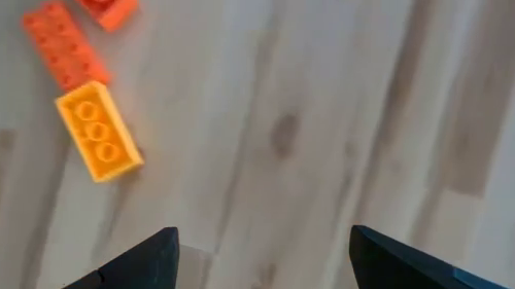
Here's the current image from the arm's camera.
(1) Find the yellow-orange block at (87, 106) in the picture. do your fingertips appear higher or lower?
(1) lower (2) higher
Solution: 1
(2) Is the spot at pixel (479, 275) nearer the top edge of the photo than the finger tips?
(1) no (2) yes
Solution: 1
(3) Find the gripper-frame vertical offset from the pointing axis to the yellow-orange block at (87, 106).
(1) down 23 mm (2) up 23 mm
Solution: 2
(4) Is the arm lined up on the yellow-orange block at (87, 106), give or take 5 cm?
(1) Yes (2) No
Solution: 2
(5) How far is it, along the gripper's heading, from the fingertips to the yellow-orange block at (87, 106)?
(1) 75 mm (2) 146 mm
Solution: 2
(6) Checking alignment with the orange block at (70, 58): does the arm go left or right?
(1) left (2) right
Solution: 1
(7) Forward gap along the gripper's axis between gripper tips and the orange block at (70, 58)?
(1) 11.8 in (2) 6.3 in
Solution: 2
